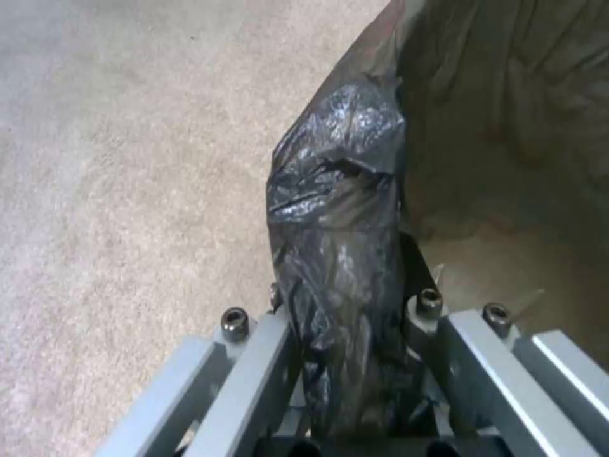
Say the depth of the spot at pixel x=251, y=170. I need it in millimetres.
It's roughly 366 millimetres from the lens.
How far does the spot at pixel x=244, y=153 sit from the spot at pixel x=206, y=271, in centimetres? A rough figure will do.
Somewhere around 12 centimetres.
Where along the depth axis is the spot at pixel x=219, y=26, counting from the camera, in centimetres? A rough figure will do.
46 centimetres from the camera.
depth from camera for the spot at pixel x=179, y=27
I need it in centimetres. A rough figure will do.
Looks like 46 centimetres.
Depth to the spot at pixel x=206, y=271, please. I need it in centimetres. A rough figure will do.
Somewhere near 32 centimetres.
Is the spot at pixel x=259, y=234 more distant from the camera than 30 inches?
No
